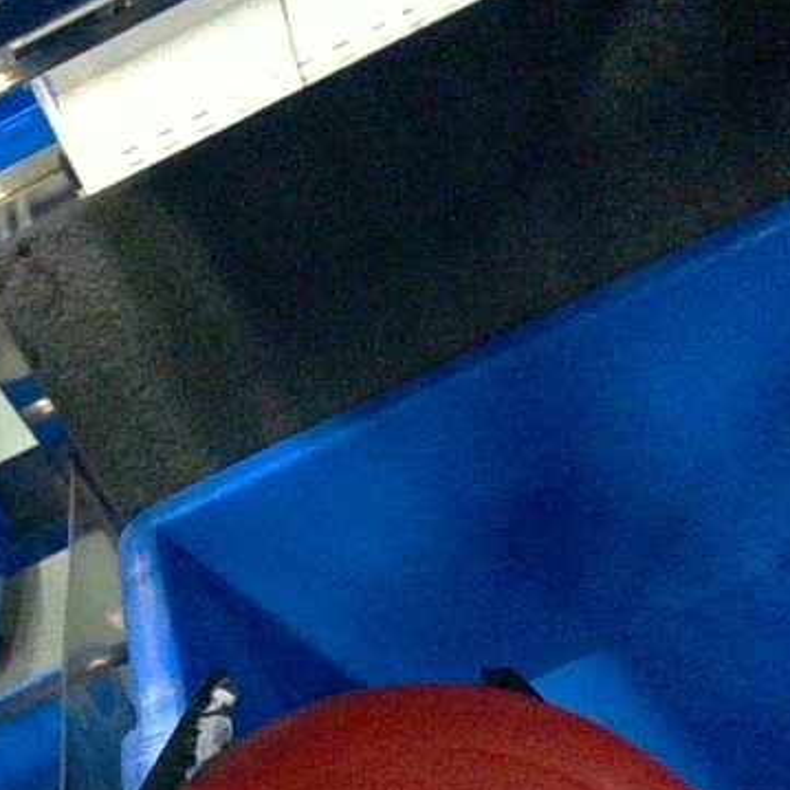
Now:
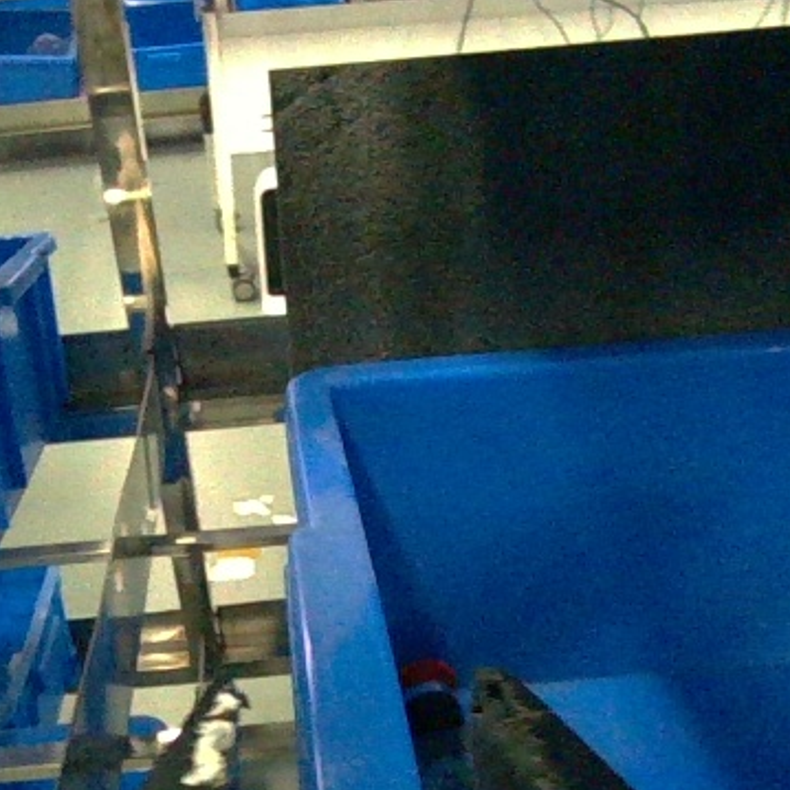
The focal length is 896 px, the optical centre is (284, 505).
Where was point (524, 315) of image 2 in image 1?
[320, 382]
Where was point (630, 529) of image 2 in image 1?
[513, 532]
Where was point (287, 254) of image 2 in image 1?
[68, 418]
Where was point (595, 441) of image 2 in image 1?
[438, 472]
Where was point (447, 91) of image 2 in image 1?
[147, 215]
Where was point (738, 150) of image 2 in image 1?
[453, 154]
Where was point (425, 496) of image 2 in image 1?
[299, 583]
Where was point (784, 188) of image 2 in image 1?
[516, 169]
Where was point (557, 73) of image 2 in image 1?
[242, 157]
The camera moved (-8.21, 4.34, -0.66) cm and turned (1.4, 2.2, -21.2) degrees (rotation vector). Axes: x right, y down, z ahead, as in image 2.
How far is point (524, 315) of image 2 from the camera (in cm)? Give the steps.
Match in image 1: (320, 382)
Lens distortion: small
Corrected for the turn = (320, 382) rotated by (-1.4, -2.2, 21.2) degrees = (324, 419)
Disparity in x = 324 - 524 = -200 px
Pixels from centre = 324 - 284 = 40 px
Depth = (focal length * move right - pixels from centre * move ahead) / disparity = (896 * (-8.21) - 40 * (-0.66)) / (-200) = (-7356.16 - (-26.4)) / (-200) = -7329.76 / (-200) = 36.6 cm
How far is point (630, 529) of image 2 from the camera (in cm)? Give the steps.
Match in image 1: (513, 532)
Lens distortion: small
Corrected for the turn = (513, 532) rotated by (-1.4, -2.2, 21.2) degrees = (449, 627)
Disparity in x = 449 - 630 = -181 px
Pixels from centre = 449 - 284 = 165 px
Depth = (focal length * move right - pixels from centre * move ahead) / disparity = (896 * (-8.21) - 165 * (-0.66)) / (-181) = (-7356.16 - (-108.9)) / (-181) = -7247.26 / (-181) = 40.0 cm
